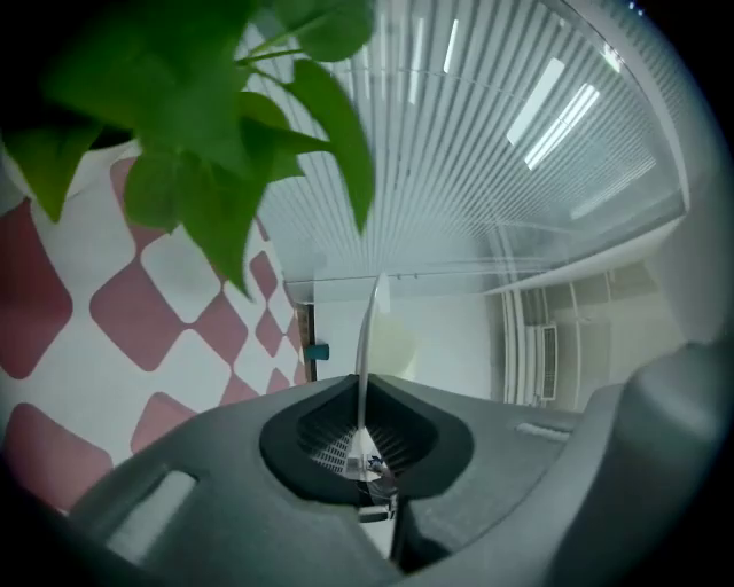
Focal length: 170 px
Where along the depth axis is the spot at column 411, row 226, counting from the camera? Approximately 49.3 centimetres.
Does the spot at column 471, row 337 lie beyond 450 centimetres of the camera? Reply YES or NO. NO.
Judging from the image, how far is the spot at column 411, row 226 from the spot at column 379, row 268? I'd say 40.2 centimetres.
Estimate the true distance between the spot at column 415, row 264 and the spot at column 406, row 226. Close to 37.9 centimetres.
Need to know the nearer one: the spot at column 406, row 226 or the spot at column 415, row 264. Closer: the spot at column 406, row 226
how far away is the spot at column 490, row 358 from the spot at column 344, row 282 Somewhere around 248.0 centimetres.
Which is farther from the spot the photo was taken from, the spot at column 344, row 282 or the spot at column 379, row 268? Farther: the spot at column 344, row 282
